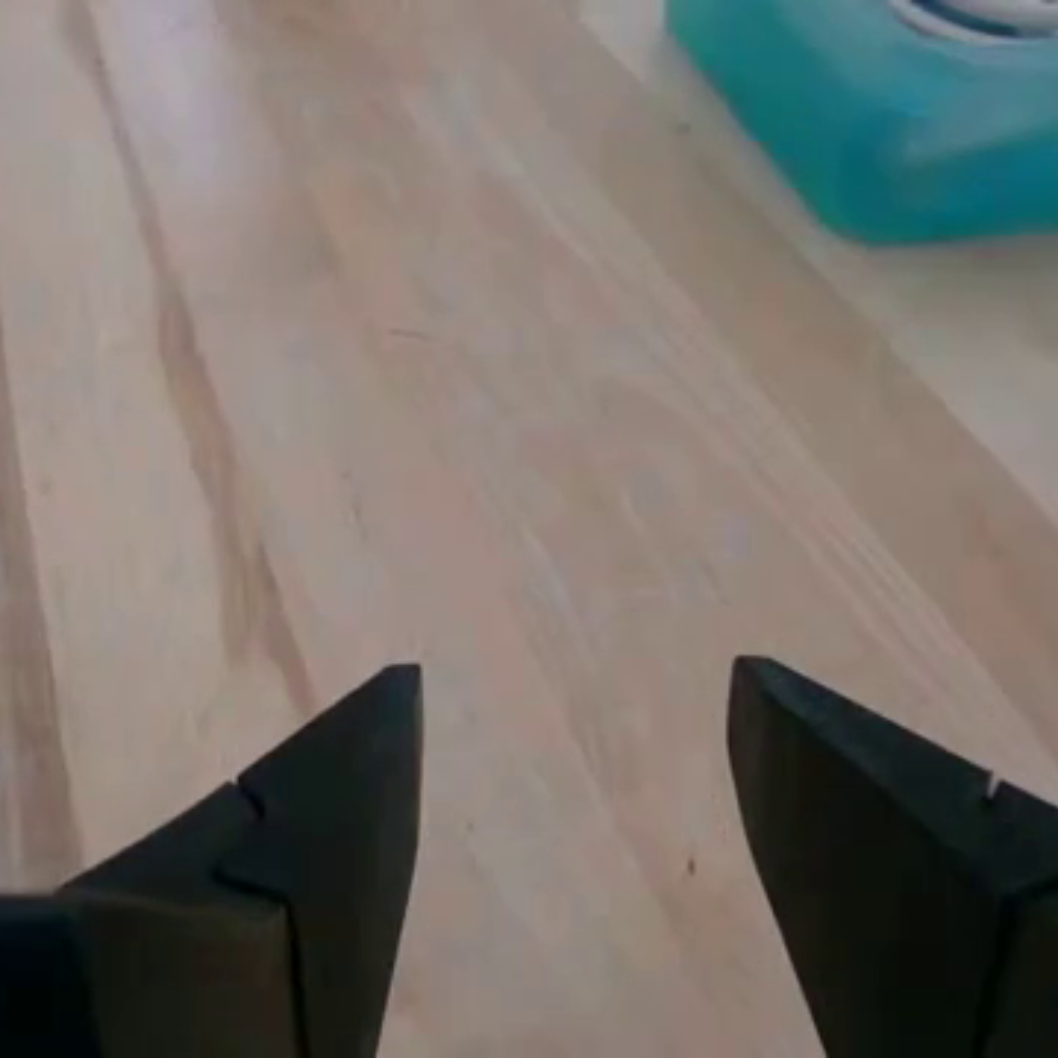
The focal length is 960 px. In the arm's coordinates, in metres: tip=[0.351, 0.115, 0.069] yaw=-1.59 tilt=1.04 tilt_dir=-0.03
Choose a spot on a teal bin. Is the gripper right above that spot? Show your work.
Teal bin: pixel (936, 136)
Spot straight below the gripper: (526, 915)
Offset right in the picture: about 0.127 m
Offset up in the picture: about 0.218 m
Picture right, in the arm's axes = (cos(yaw), sin(yaw)) = (cos(-1.59), sin(-1.59)) = (-0.019, -1.000)
Picture up, in the arm's axes = (-sin(yaw), cos(yaw)) = (1.000, -0.019)
Move = offset right * picture right + offset up * picture up = 0.127 * (-0.019, -1.000) + 0.218 * (1.000, -0.019) = (0.216, -0.131) m
New position = tip + move = (0.351, 0.115) + (0.216, -0.131) = (0.567, -0.016) m
Length of the move = sqrt(0.216^2 + (-0.131)^2) = 0.253 m
Lined up (within 0.02 m)? 0.253 >= 0.02, so no
